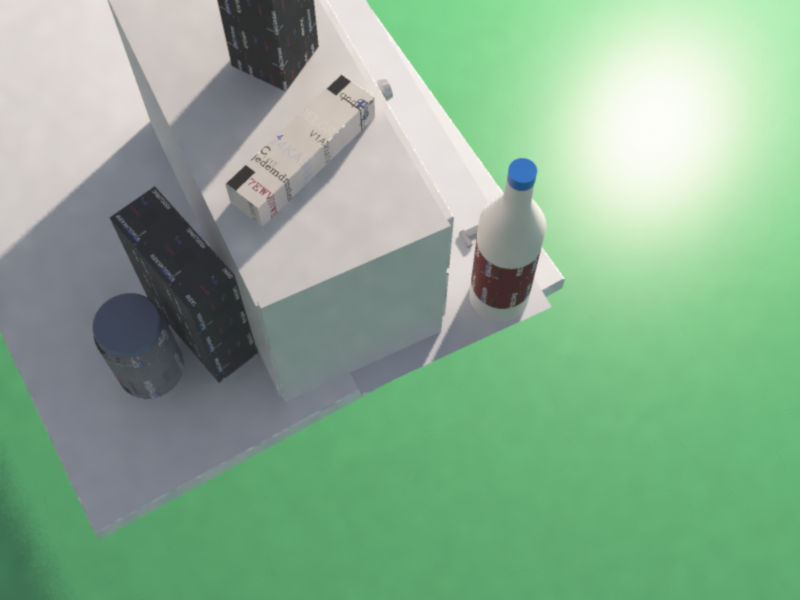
Which is the more distant of pixel 526,342 and the bottle seen at 508,247? Reply in plain English. Pixel 526,342 is deeper.
Where along the depth axis is the jar seen at 138,345, counting from the camera? Reply in plain English. It's about 124 cm away.
Pixel 194,23: more than 83 cm from the lens or not? Answer yes or no. yes
How far away from the viewer does pixel 71,492 sit? Reply in plain English. Roughly 198 cm from the viewpoint.
When you look at this picture and think about how far things are from the camera, which would you say is nearer, pixel 663,493 or pixel 243,166? Reply in plain English. Pixel 243,166, it seems.
the depth at the box seen at 186,283? Reply in plain English. I'd say 119 cm.
